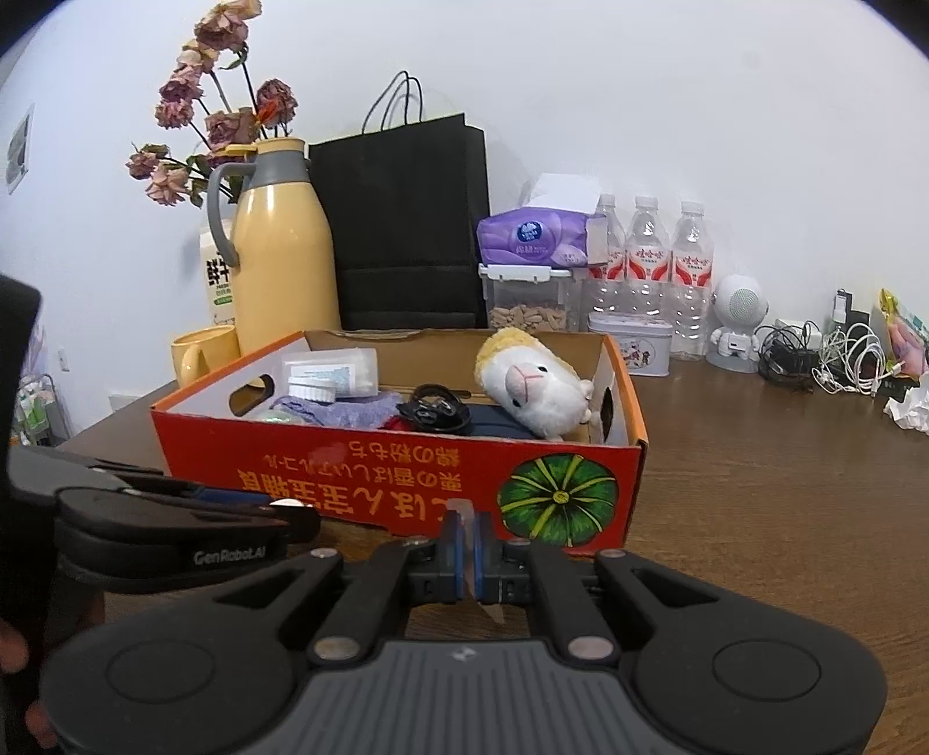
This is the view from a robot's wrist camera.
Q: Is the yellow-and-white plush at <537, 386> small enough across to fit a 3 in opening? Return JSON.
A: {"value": true}
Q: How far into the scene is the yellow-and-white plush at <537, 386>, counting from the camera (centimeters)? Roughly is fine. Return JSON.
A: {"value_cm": 27}
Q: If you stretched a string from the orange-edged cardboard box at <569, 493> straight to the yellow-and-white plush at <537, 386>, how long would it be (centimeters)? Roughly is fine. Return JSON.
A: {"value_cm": 9}
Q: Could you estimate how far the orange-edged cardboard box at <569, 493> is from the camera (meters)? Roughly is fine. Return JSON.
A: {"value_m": 0.20}
